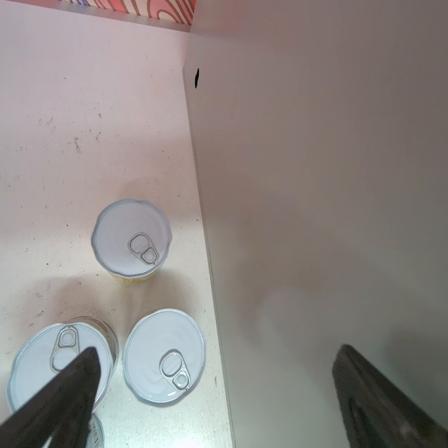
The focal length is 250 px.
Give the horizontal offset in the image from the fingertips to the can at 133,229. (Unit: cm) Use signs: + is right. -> -7.9
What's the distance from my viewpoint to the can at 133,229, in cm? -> 24.7
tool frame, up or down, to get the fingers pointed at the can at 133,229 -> down
